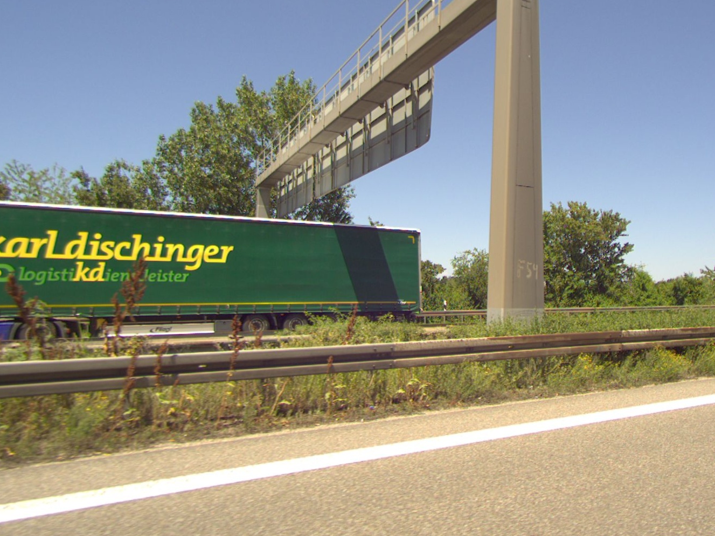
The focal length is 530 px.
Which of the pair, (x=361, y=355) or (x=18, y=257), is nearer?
(x=361, y=355)

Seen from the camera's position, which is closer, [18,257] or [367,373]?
[367,373]

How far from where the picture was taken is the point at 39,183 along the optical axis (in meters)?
29.2

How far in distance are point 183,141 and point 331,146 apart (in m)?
10.6

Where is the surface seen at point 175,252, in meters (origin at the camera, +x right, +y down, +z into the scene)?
(-5.79, -0.46, 17.80)

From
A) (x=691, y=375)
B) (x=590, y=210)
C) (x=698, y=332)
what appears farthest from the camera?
(x=590, y=210)

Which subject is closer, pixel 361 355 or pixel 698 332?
pixel 361 355

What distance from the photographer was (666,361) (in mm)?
7983

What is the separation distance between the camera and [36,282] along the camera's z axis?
16.3 metres

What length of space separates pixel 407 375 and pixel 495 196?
3756 millimetres

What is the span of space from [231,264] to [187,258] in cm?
139

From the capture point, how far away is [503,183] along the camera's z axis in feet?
28.3

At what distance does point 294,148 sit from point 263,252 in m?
4.47

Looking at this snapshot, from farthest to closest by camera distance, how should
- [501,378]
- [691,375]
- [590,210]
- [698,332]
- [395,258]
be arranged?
[590,210] → [395,258] → [698,332] → [691,375] → [501,378]

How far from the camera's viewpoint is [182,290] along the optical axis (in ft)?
58.3

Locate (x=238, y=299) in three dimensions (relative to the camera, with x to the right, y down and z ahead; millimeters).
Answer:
(-3963, 1026, 18510)

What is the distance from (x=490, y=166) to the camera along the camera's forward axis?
354 inches

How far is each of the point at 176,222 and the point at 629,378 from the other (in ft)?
47.6

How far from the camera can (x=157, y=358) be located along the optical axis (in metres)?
5.35

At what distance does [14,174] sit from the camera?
95.0 ft

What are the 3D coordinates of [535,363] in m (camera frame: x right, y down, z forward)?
(2.61, 1.35, 7.55)

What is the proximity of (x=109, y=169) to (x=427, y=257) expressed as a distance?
16.9 metres

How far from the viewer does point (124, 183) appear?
88.0 feet
